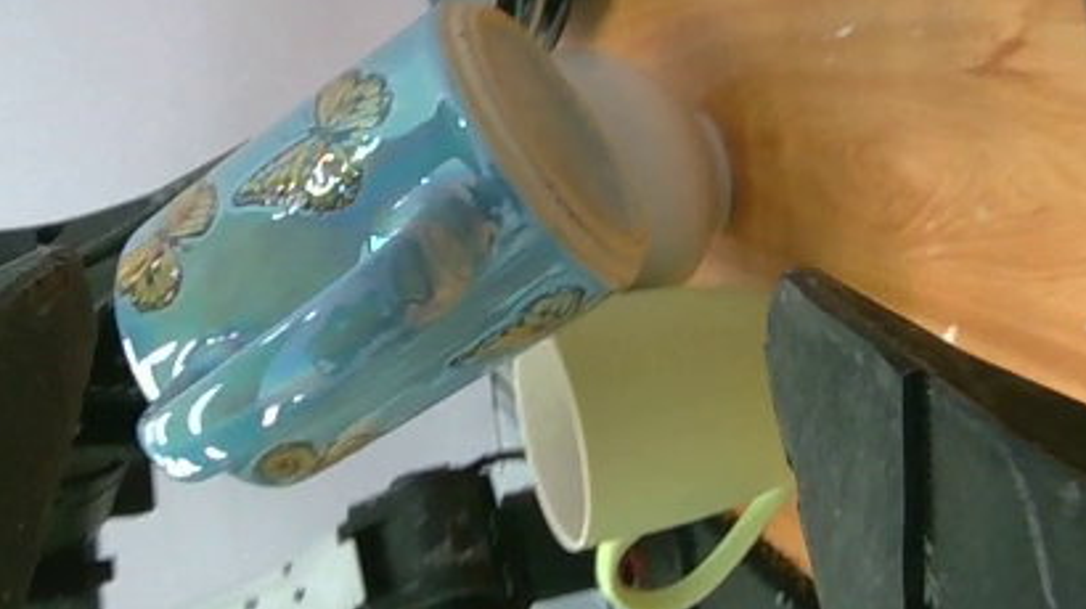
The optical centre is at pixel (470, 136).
**Question:** Using a camera-centered coordinate system with x forward, y left, z up, where is the handle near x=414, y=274, in m?
**Answer:** (0.243, 0.012, -0.029)

**Question:** Using a camera-centered coordinate system with x forward, y left, z up, where is the blue butterfly mug, in m?
**Answer:** (0.245, -0.003, -0.010)

